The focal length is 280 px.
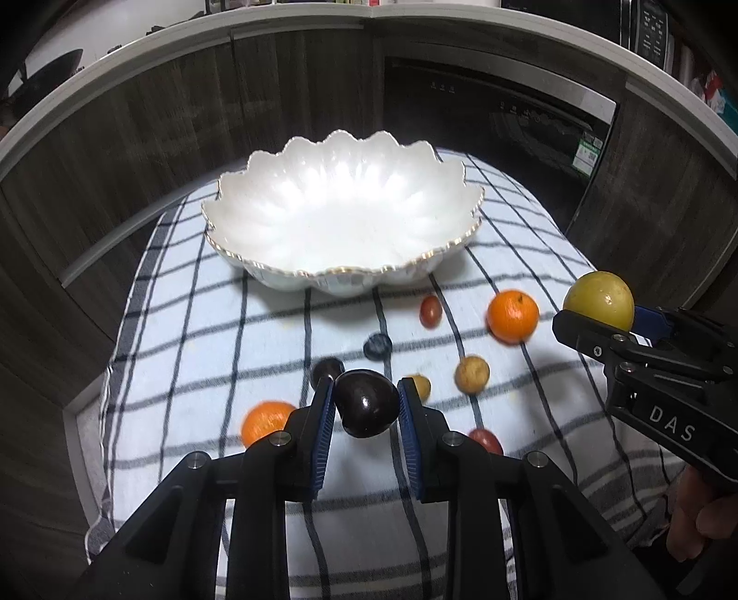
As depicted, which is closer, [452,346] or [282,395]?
[282,395]

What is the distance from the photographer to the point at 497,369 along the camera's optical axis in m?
0.206

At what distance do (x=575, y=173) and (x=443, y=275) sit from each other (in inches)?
16.69

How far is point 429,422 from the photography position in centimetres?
8.4

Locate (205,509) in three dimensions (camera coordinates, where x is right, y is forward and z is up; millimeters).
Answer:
(-39, 49, -47)

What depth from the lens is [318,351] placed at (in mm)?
220

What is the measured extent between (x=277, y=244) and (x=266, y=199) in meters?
0.079

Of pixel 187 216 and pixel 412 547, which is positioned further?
pixel 187 216

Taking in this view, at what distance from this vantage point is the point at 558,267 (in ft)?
0.882

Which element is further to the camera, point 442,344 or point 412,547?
point 442,344

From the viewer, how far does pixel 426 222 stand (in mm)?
302

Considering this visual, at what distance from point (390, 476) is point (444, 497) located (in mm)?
114

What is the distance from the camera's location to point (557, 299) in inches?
9.59

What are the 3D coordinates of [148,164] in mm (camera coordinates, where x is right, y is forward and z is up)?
(-458, 404, 318)

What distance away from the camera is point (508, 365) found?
0.681ft

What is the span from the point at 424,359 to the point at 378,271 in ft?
0.255

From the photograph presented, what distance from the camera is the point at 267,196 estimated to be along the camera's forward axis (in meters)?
0.316

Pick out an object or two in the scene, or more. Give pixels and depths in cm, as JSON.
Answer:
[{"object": "blue-and-white checked cloth", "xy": [193, 323], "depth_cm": 23.2}, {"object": "small red fruit", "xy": [430, 311], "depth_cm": 22.6}, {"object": "blueberry-like dark berry", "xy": [377, 345], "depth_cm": 21.0}, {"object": "orange", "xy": [264, 421], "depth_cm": 15.2}, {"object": "scalloped white bowl", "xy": [341, 216], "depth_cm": 31.5}, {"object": "dark plum", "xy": [367, 403], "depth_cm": 10.5}]
